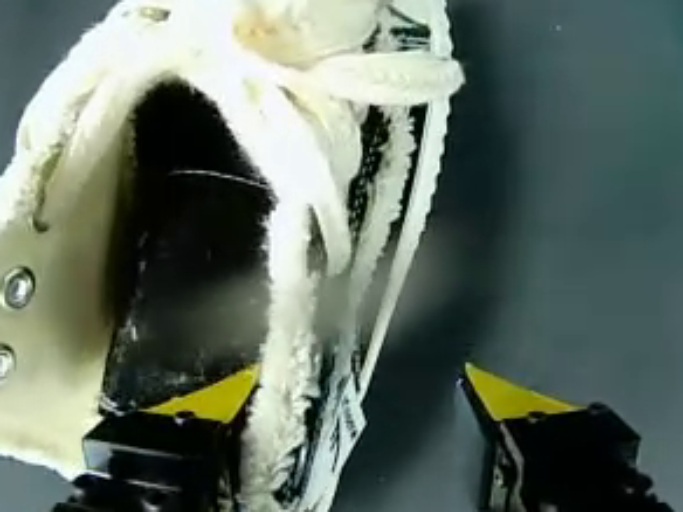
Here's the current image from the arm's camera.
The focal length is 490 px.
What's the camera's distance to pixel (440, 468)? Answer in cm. Around 18.6 centimetres.
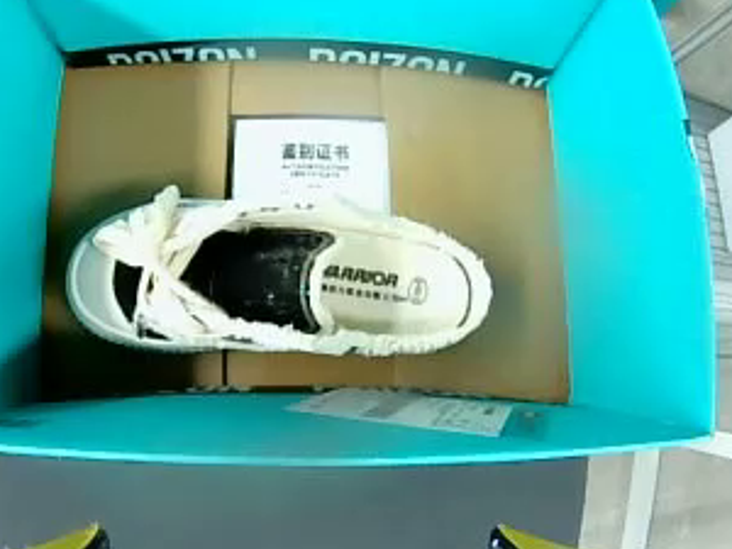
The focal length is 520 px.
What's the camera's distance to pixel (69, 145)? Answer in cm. Around 33.9 centimetres.
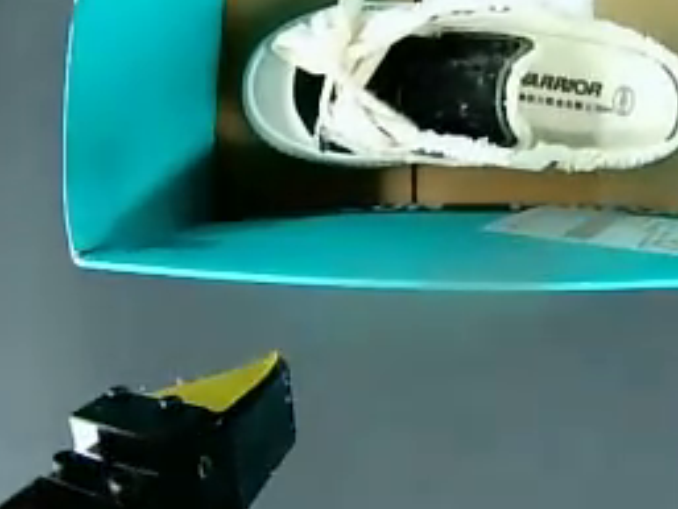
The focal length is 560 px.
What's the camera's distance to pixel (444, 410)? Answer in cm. Around 36.6 centimetres.
